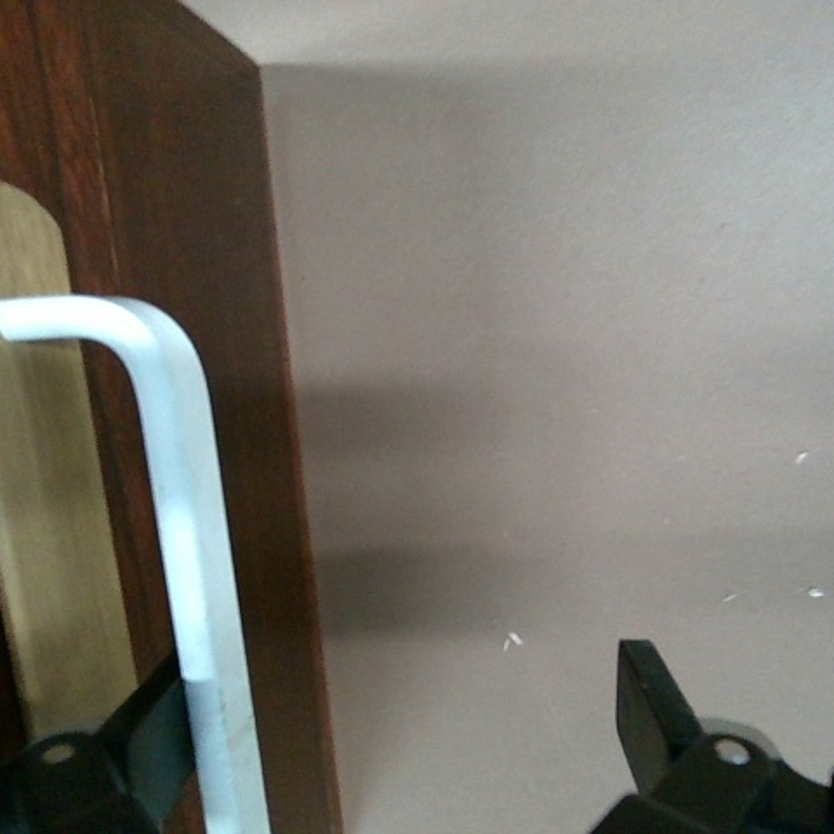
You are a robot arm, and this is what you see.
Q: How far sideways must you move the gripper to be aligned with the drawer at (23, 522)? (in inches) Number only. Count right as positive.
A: -2.9
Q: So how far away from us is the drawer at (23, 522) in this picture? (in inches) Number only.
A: 5.1
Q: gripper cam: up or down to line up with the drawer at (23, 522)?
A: up
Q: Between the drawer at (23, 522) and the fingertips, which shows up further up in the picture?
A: the drawer at (23, 522)
